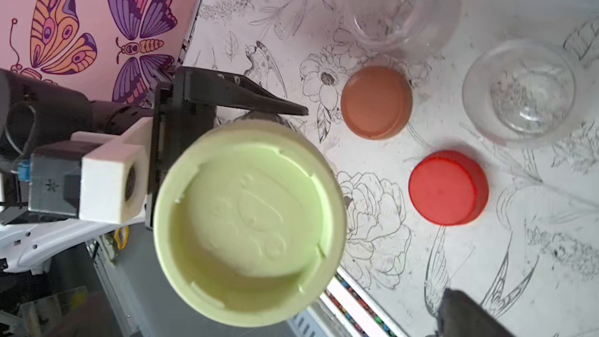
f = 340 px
the pale green lid located at <249, 211> width, estimated:
0.08 meters
width (the brown lid located at <377, 93>):
0.08 meters
Distance (the pale green lid located at <249, 211>, the red lid located at <447, 181>):
0.26 meters
deeper of the brown lid located at <377, 93> and the pale green lid located at <249, 211>:
The brown lid
